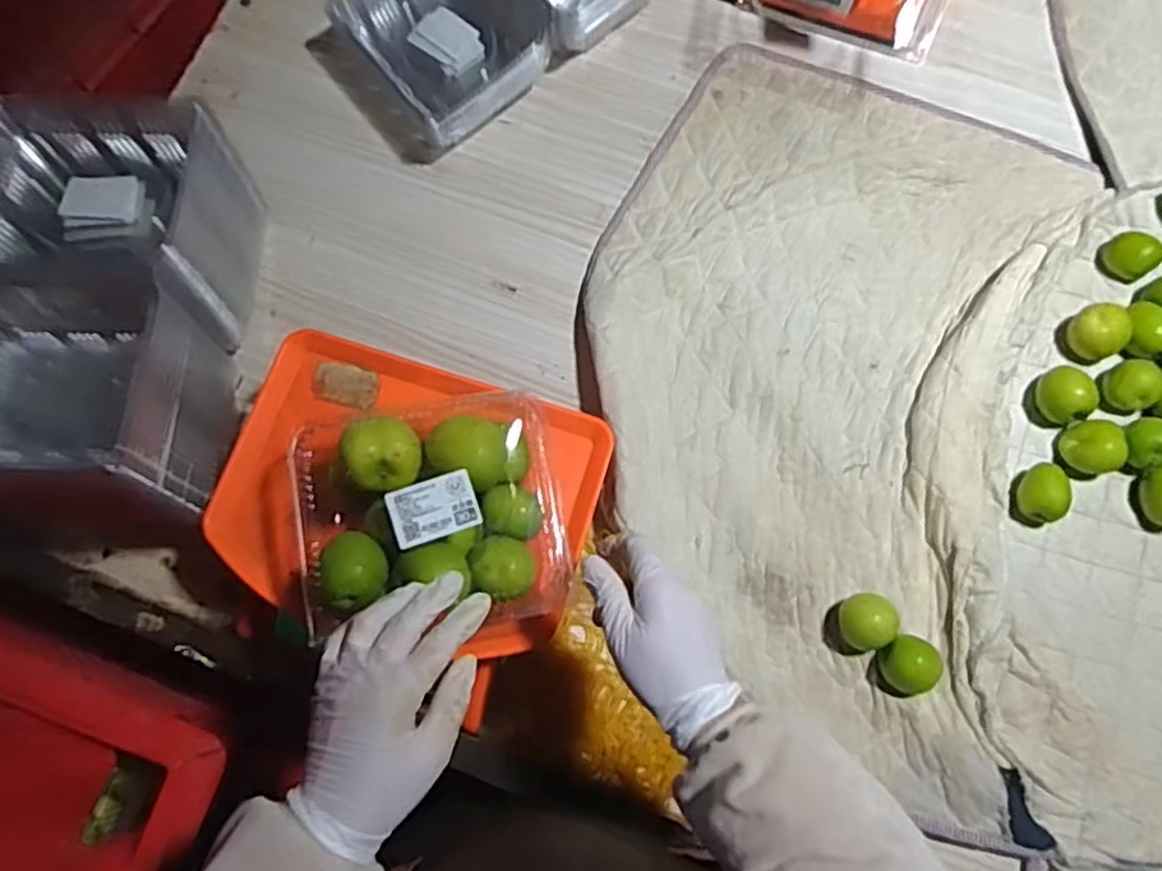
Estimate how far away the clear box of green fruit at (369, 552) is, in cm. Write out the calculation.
Endpoints: (296, 532), (559, 502)
Real size ≈ 19.8 cm
Size in pixels = √((559 - 296)² + (532 - 502)²) = 265 px
Focal length ≈ 770 px
Distance from the camera = focal length · real size / size in pixels = 770 · 19.8 / 265 = 57.5 cm
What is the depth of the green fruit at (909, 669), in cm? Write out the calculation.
Endpoints: (875, 665), (944, 665)
Real size ≈ 6.2 cm
Size in pixels = 944 - 875 = 69 px
Distance from the camera = focal length · real size / size in pixels = 770 · 6.2 / 69 = 69.2 cm
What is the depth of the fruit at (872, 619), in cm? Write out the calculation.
Endpoints: (836, 623), (900, 623)
Real size ≈ 5.8 cm
Size in pixels = 900 - 836 = 64 px
Distance from the camera = focal length · real size / size in pixels = 770 · 5.8 / 64 = 69.8 cm
